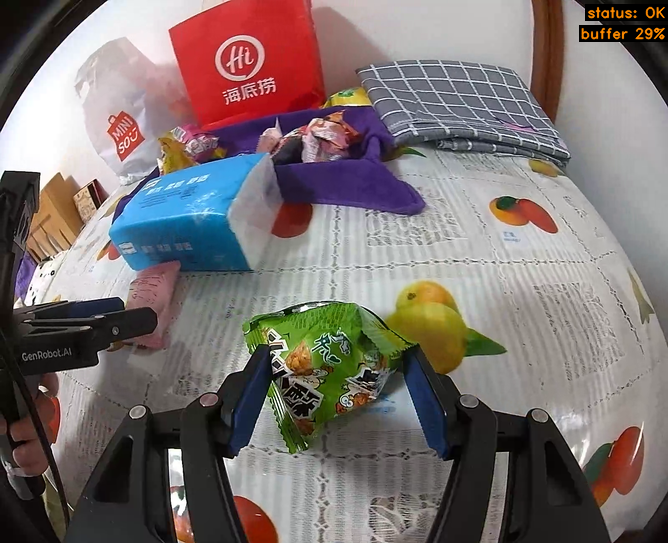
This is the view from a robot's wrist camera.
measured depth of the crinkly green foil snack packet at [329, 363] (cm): 10
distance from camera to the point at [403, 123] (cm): 27
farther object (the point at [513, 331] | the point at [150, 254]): point at [150, 254]
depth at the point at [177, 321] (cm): 16
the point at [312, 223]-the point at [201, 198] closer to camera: point at [201, 198]
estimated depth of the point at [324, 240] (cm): 20
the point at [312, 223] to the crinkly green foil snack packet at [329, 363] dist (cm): 14
